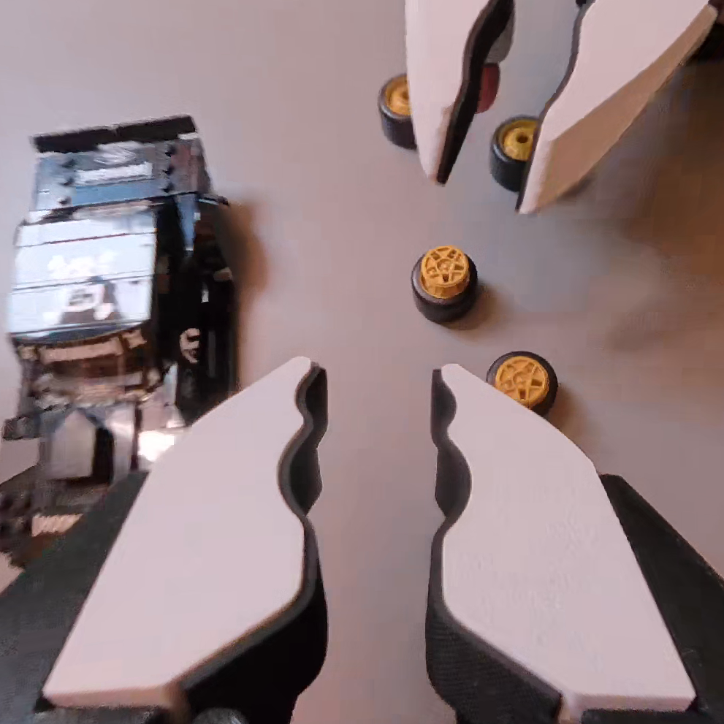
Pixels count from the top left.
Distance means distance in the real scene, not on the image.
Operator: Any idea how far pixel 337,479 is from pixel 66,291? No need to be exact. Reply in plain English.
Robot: 11 cm or so.
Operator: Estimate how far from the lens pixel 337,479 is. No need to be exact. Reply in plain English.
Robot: Pixel 337,479 sits about 20 cm away.
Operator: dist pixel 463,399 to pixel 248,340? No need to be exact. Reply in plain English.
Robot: Just about 13 cm.
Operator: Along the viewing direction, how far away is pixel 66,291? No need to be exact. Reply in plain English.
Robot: Depth: 20 cm.
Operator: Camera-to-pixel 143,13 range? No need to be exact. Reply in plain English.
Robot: I'd say 30 cm.
